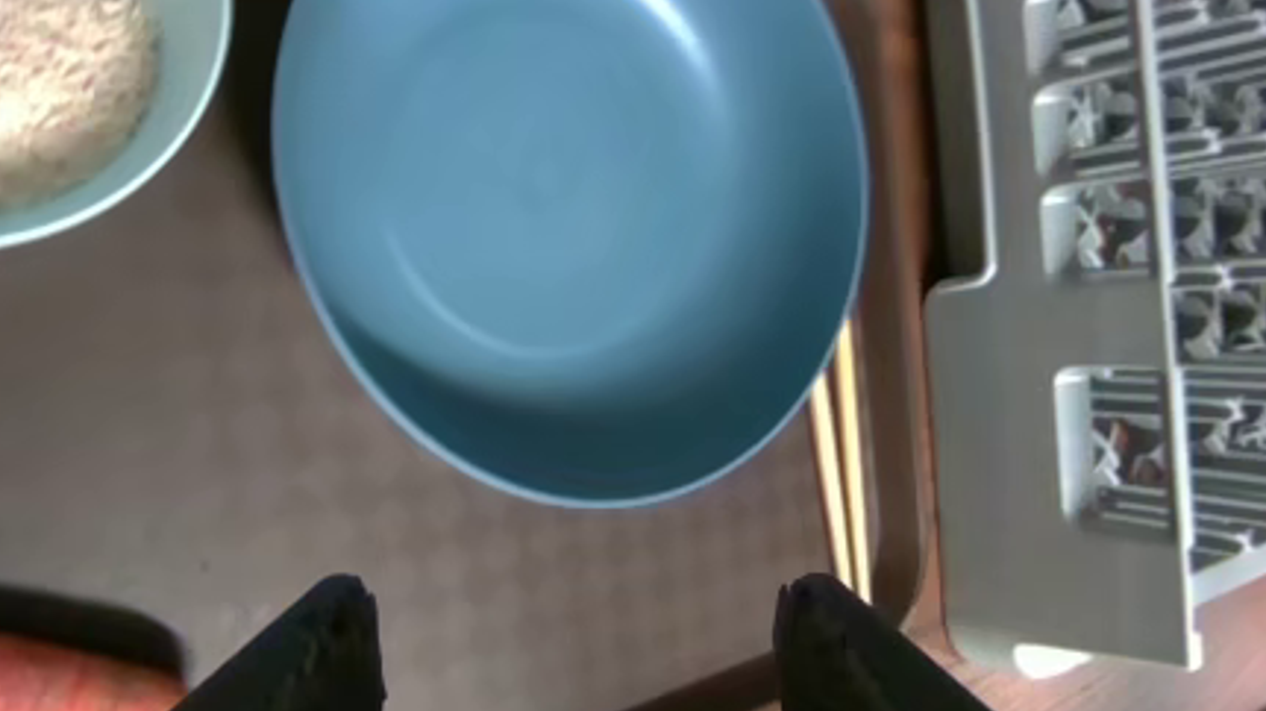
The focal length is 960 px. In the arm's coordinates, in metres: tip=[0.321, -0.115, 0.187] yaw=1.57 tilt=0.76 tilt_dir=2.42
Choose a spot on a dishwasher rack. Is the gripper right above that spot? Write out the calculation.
Dishwasher rack: at (1141, 436)
Going straight down, the gripper lands at: (190, 459)
Error right in the image ≈ 0.324 m
Error up in the image ≈ 0.001 m
Image right, in the arm's axes = (cos(yaw), sin(yaw)) = (cos(1.57), sin(1.57)) = (0.001, 1.000)
Image up, in the arm's axes = (-sin(yaw), cos(yaw)) = (-1.000, 0.001)
Move = error right × image right + error up × image up = 0.324 × (0.001, 1.000) + 0.001 × (-1.000, 0.001) = (-0.001, 0.324) m
New position = tip + move = (0.321, -0.115) + (-0.001, 0.324) = (0.320, 0.209) m
Distance to move = √((-0.001)² + 0.324²) = 0.324 m
Lined up (within 0.02 m)? 0.324 ≥ 0.02, so no
